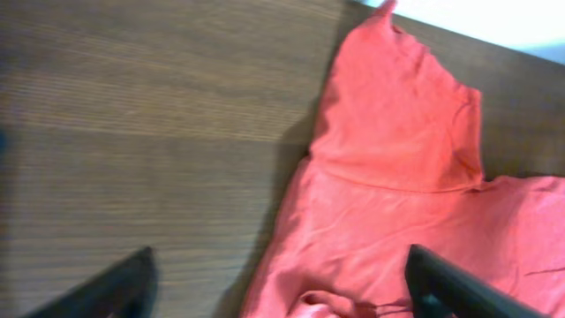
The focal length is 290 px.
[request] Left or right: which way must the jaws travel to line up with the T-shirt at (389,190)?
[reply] right
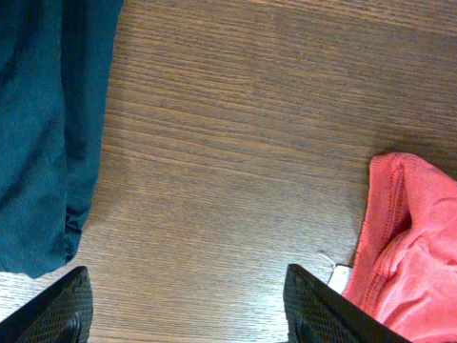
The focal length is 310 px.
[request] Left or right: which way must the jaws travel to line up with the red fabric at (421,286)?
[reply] right
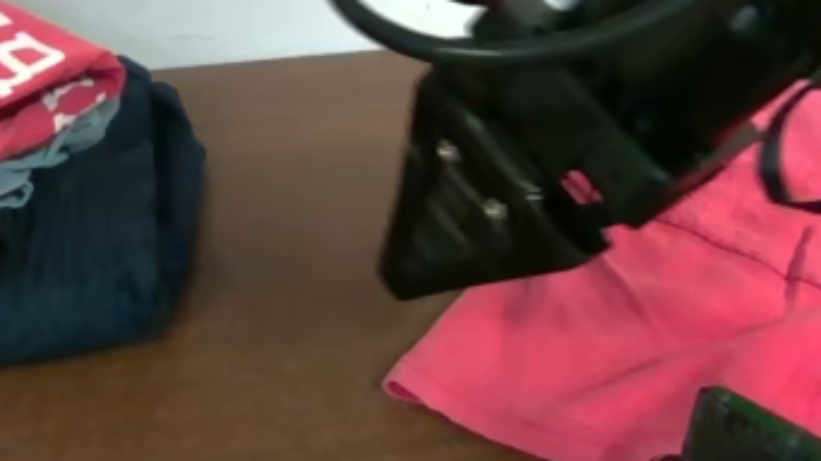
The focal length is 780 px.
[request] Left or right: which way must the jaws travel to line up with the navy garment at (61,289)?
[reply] left
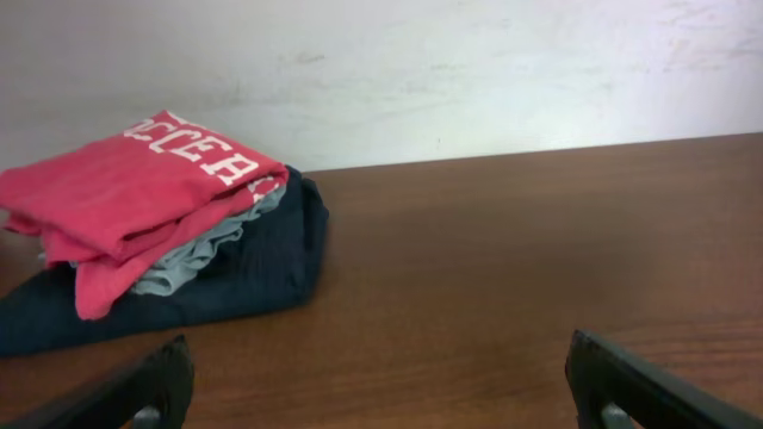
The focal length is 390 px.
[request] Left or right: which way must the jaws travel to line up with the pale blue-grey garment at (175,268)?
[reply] left
